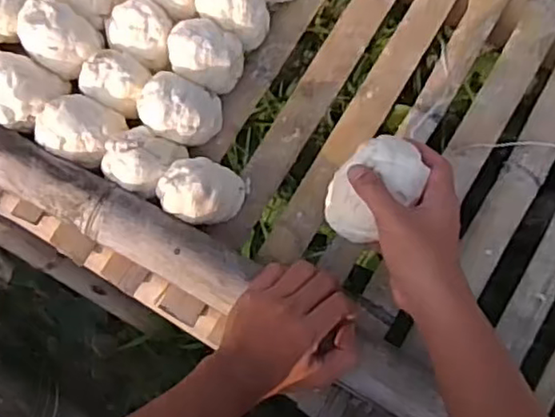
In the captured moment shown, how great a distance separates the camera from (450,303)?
0.499m

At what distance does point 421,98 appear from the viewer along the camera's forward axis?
2.399 feet

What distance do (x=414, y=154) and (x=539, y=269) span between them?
0.221m

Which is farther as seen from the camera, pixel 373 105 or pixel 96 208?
pixel 373 105

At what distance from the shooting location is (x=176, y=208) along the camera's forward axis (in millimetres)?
605

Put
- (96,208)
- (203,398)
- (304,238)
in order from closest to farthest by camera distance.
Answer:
(203,398) → (96,208) → (304,238)

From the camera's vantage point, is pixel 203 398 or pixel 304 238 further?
pixel 304 238

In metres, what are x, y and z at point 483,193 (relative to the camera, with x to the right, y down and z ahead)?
(0.213, -0.016, 0.714)

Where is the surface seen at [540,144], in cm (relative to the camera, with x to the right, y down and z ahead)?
(27.7, -6.9, 73.6)

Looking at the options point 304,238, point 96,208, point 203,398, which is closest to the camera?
point 203,398

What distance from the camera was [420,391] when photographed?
23.18 inches

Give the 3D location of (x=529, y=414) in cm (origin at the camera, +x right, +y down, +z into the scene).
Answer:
(16.4, 13.8, 45.2)

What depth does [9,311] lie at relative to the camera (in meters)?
1.280

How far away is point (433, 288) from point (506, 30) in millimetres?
382

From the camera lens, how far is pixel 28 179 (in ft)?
1.949

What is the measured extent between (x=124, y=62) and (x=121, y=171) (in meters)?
0.127

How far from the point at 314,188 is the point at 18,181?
306mm

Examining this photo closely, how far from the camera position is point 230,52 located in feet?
2.158

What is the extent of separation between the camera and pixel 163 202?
60.9 centimetres

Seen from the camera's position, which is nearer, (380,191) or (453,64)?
(380,191)

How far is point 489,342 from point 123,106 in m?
0.401

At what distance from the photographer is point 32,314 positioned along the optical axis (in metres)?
1.270

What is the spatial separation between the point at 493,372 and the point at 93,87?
1.451ft
